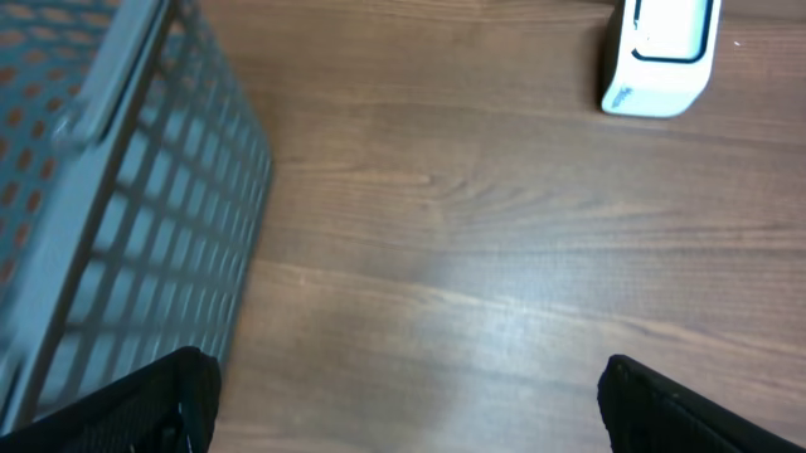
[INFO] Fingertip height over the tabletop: 327 mm.
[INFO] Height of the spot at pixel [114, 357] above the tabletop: 194 mm.
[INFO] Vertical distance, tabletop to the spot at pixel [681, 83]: 58 mm.
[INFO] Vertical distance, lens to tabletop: 427 mm.
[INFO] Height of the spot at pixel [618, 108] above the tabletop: 16 mm.
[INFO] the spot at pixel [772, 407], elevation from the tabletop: 0 mm.
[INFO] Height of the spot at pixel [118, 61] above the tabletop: 271 mm.
